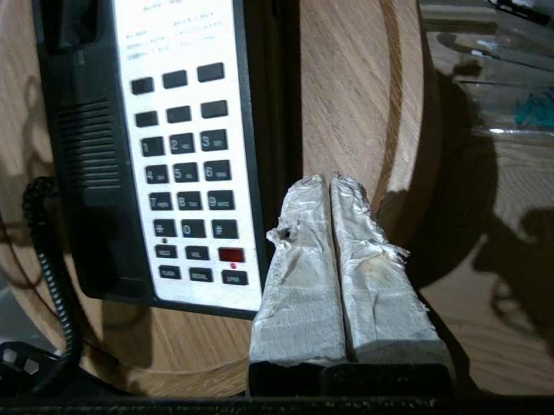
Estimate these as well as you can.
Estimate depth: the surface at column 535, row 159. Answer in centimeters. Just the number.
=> 62.6
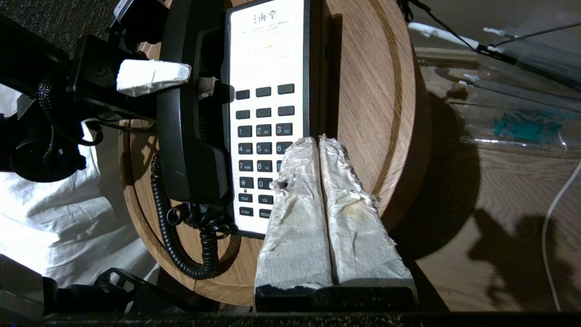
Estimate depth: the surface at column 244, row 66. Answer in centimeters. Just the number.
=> 25.9
